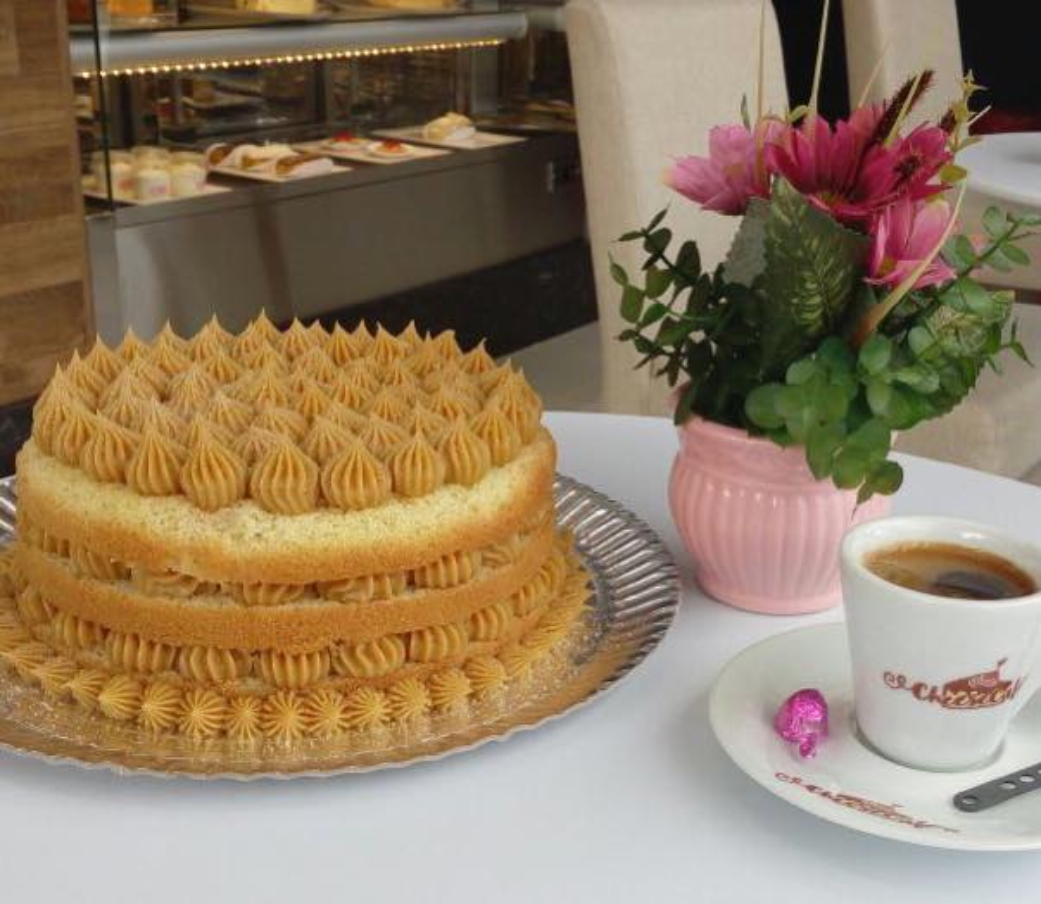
Operator: If I drew a straight line from the piped caramel frosting located at column 289, row 406 to the green leaf located at column 805, row 275, how long would it be? Tell me briefly.
Robot: About 255 millimetres.
Operator: What is the distance between the camera and the green leaf located at column 805, row 275? Tell me briefly.
Robot: Estimated at 1044 millimetres.
Operator: Measure how far the spot at column 173, row 708 and the pink ceramic vase located at column 760, row 520 are from each other. Tell me briefly.
Robot: That's roughly 297 millimetres.
